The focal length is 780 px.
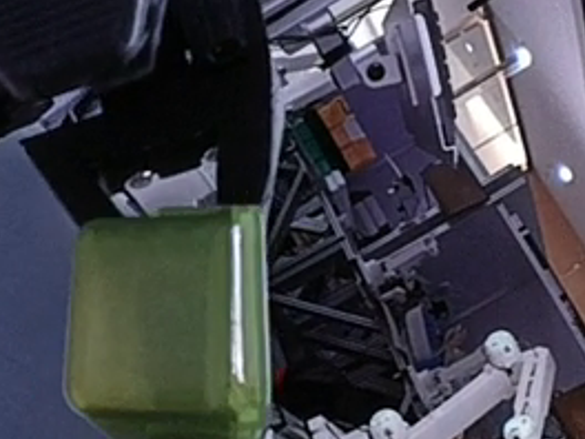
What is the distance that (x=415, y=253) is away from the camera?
146.07 inches

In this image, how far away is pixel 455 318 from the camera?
3589mm

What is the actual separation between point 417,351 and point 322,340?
1.555 feet

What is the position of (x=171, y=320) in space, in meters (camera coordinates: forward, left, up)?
(0.089, 0.014, -0.012)

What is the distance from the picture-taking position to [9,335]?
20.26 inches

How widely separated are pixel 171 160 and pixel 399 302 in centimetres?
339.1

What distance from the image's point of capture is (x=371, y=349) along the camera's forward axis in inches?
136.98

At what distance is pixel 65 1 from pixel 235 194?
0.338 feet

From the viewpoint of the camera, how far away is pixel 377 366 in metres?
3.438

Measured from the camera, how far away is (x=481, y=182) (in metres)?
3.855

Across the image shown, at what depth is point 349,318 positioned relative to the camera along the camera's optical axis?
3.583m

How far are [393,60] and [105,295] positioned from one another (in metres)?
0.836

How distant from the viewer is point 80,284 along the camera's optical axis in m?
0.092

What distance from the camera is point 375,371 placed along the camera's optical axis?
3.444 m

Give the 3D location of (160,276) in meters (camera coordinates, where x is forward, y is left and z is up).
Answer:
(0.091, 0.015, -0.007)

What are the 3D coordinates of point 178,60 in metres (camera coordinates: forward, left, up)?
(0.196, 0.029, 0.040)

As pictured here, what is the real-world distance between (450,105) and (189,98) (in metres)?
0.588
